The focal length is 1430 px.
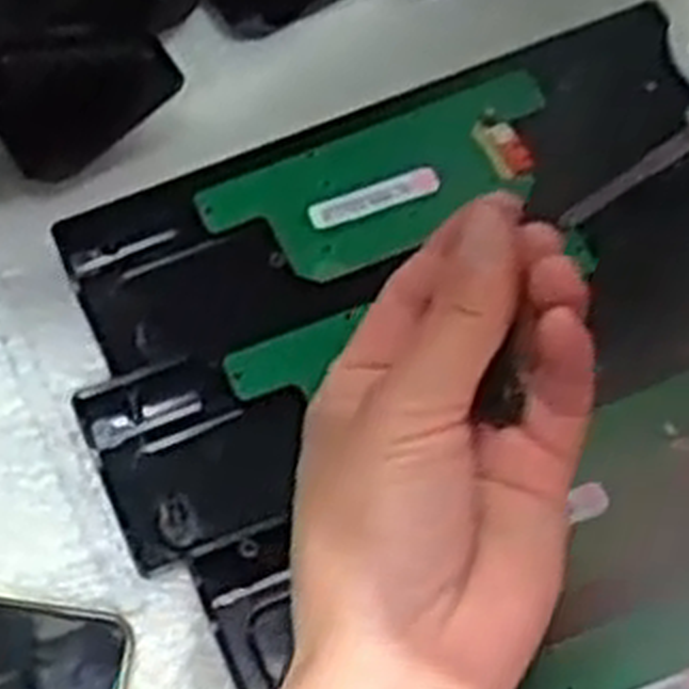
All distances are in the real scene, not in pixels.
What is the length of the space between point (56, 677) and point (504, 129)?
0.848ft

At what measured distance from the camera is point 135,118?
0.54 metres

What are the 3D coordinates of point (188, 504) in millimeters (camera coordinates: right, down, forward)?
(-53, 55, 485)

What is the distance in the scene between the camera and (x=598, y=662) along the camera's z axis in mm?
459

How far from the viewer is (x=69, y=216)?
0.53 meters

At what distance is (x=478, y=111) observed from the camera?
55.8 centimetres

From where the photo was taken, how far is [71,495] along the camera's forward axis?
0.49 m

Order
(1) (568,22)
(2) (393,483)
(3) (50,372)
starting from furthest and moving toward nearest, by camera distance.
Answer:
1. (1) (568,22)
2. (3) (50,372)
3. (2) (393,483)

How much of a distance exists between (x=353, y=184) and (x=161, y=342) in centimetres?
9.4

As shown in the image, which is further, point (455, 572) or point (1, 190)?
point (1, 190)

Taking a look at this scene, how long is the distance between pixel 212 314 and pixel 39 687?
14.8 centimetres

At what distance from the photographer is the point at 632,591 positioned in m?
0.47

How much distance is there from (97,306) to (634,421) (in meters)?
0.20

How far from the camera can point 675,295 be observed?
51.0 centimetres

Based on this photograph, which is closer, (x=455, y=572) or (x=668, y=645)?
(x=455, y=572)

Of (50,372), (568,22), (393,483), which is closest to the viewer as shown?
(393,483)

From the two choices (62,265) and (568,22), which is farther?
(568,22)

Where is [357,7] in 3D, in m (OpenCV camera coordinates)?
(0.005, -0.135, 0.590)

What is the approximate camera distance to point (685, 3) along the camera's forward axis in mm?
594

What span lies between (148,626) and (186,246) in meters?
0.14

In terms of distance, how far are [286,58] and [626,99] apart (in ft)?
0.44

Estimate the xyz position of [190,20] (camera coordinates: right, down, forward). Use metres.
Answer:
(-0.059, -0.124, 0.558)

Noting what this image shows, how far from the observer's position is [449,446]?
333 mm
